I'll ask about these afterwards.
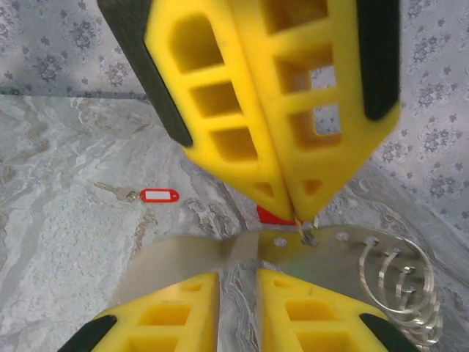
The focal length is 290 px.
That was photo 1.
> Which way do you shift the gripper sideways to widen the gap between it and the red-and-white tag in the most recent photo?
right
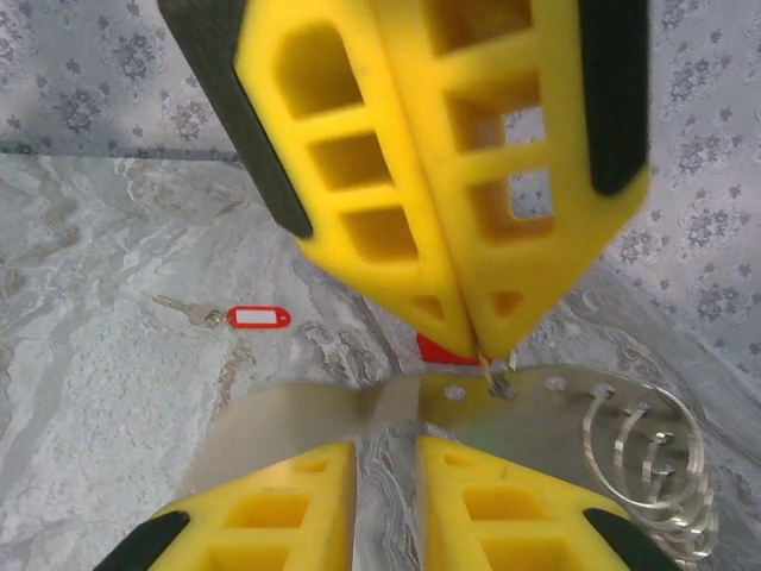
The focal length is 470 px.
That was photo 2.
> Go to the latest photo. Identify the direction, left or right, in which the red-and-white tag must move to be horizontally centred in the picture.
right
